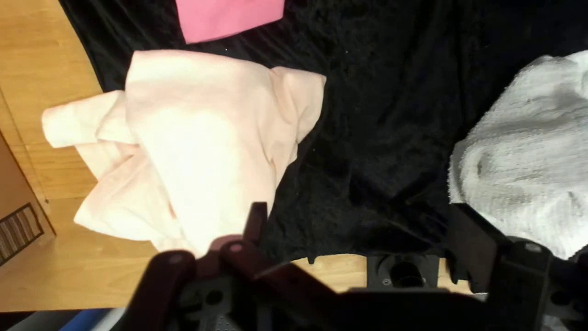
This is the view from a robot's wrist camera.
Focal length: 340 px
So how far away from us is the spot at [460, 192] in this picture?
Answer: That's 31.6 centimetres.
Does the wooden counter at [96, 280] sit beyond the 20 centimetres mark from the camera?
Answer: Yes.
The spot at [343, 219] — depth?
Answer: Roughly 34.6 centimetres from the viewpoint.
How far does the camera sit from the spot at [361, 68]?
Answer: Around 29.7 centimetres.
